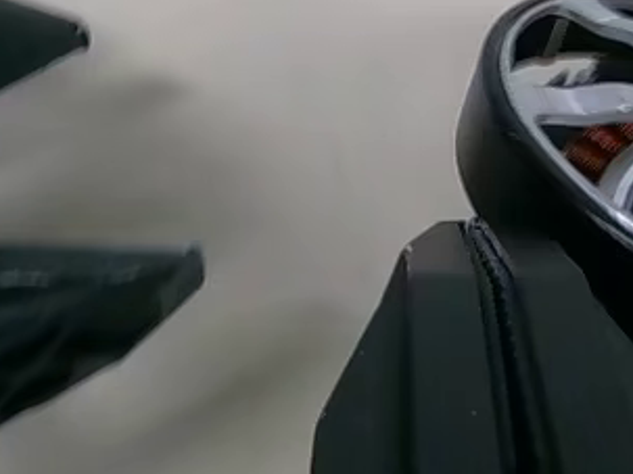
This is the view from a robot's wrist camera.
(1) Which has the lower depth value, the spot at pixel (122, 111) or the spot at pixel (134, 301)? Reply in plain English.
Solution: From the camera's viewpoint, the closer of the spot at pixel (122, 111) and the spot at pixel (134, 301) is the spot at pixel (134, 301).
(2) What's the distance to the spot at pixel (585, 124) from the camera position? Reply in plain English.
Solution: The depth of the spot at pixel (585, 124) is 0.107 m.
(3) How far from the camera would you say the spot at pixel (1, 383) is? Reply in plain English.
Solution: The camera is separated from the spot at pixel (1, 383) by 0.107 m.
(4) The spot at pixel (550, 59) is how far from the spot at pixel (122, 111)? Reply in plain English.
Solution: A string stretched from the spot at pixel (122, 111) to the spot at pixel (550, 59) would measure 0.105 m.
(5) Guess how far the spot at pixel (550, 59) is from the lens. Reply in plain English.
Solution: Looking through the camera, the spot at pixel (550, 59) is about 0.118 m away.
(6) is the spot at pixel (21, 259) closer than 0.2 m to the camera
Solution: Yes
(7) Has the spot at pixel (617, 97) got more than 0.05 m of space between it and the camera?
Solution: Yes
